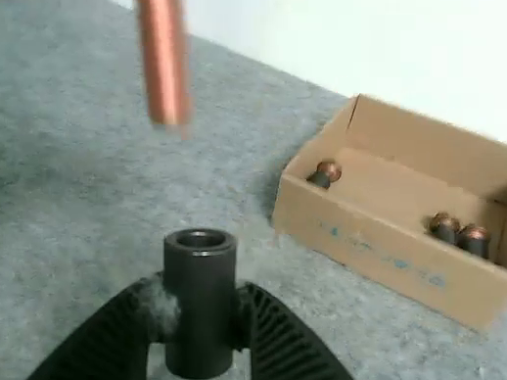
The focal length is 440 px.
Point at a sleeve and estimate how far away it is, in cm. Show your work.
Location: (200, 292)
Edge pixels: (199, 228), (199, 379)
Size in pixels = 379 − 228 = 151 px
Physical size ≈ 3.8 cm
Depth = focal length × physical size / size in pixels = 440 × 3.8 / 151 = 11.1 cm
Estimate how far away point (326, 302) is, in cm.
27.8
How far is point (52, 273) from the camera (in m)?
0.275
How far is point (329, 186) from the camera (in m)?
0.348
